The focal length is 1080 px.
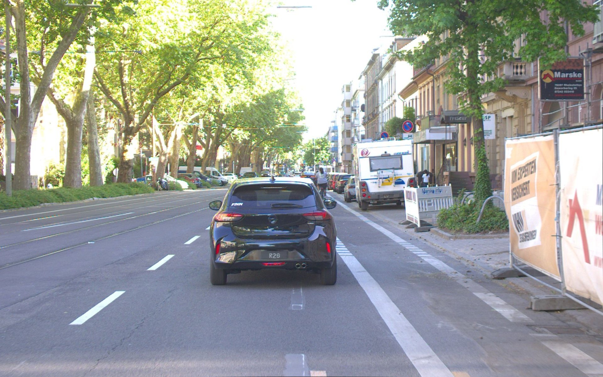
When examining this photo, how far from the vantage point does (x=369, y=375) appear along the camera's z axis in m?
8.19

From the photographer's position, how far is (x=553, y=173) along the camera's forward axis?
12.7 m

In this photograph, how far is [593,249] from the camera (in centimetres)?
1080

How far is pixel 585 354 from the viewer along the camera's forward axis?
9.31 m

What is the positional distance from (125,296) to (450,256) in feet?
27.4

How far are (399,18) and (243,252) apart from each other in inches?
565

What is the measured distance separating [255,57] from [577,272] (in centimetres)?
6708

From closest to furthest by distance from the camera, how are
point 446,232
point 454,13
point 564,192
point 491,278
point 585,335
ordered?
point 585,335, point 564,192, point 491,278, point 454,13, point 446,232

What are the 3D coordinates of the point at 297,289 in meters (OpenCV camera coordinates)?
(-0.03, 1.37, 14.13)

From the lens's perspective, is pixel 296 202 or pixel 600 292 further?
pixel 296 202

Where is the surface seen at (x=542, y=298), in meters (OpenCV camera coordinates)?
(3.05, 1.42, 13.53)

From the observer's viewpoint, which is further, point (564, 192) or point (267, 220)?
point (267, 220)

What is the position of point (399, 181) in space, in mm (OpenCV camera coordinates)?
(4054, -119, 43639)

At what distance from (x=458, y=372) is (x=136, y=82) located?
235 feet

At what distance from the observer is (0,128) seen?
77.1 m

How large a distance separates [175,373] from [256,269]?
5.27m

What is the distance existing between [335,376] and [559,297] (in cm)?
592

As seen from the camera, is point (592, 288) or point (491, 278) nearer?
point (592, 288)

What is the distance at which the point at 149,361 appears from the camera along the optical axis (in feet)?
28.8

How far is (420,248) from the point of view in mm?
21658

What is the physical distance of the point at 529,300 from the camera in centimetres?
1327

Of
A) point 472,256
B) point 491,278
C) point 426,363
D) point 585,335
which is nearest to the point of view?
point 426,363

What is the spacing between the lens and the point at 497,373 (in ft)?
27.5
